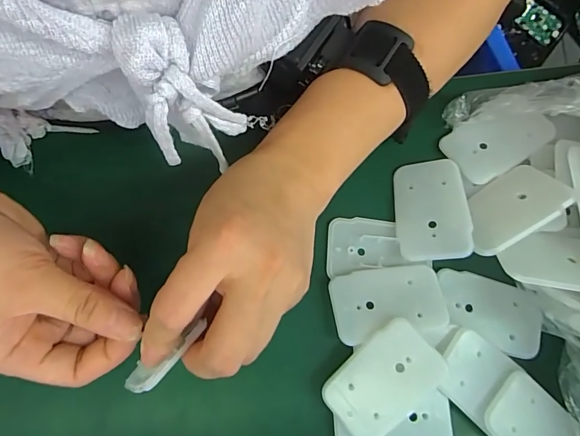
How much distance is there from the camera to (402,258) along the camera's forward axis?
0.28 m

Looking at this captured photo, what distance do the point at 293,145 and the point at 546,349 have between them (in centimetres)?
19.6

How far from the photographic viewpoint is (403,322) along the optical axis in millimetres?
253

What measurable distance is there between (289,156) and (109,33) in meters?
0.10

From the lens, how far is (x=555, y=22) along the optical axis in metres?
0.52

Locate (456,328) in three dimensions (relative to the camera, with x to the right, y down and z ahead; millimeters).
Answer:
(100, 66, 261)

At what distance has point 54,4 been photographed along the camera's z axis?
14.1 cm

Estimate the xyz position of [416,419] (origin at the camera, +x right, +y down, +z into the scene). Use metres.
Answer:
(0.074, 0.118, 0.253)

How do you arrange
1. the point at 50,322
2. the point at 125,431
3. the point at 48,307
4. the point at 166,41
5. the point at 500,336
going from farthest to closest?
the point at 500,336 → the point at 125,431 → the point at 50,322 → the point at 48,307 → the point at 166,41

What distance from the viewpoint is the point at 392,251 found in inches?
11.08

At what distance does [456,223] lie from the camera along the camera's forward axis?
0.27 metres

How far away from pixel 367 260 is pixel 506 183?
0.344ft

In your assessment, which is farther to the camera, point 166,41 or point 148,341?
point 148,341

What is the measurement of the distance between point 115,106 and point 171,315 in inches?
4.57

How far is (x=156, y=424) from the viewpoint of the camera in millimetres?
249

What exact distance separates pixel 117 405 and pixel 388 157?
24.6cm

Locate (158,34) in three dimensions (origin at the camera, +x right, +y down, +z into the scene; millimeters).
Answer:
(-48, -67, 145)

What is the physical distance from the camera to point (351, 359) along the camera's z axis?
0.26 metres

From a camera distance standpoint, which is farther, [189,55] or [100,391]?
[100,391]

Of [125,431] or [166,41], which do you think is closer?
[166,41]

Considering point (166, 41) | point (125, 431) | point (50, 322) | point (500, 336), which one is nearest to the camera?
point (166, 41)

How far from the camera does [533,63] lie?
20.97 inches

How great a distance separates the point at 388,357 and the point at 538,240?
4.71 inches
